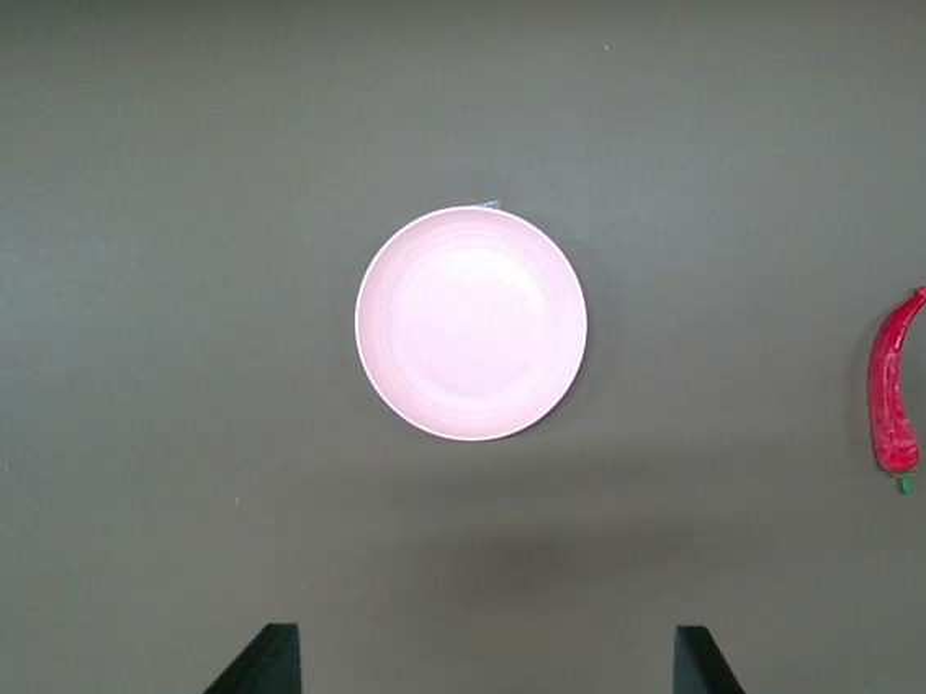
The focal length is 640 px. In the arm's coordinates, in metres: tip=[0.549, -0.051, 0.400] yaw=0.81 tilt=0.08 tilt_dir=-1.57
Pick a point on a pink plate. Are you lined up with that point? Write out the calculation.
Pink plate: pixel (470, 303)
Going straight down, the gripper lands at: (543, 407)
Gap right in the picture ≈ -0.064 m
Gap up in the picture ≈ 0.089 m
Picture right, in the arm's axes = (cos(yaw), sin(yaw)) = (cos(0.81), sin(0.81)) = (0.689, 0.724)
Picture up, in the arm's axes = (-sin(yaw), cos(yaw)) = (-0.724, 0.689)
Move = gap right × picture right + gap up × picture up = -0.064 × (0.689, 0.724) + 0.089 × (-0.724, 0.689) = (-0.109, 0.015) m
Target = tip + move = (0.549, -0.051) + (-0.109, 0.015) = (0.440, -0.036) m
Length of the move = √((-0.109)² + 0.015²) = 0.110 m
Lined up (within 0.02 m)? 0.110 ≥ 0.02, so no
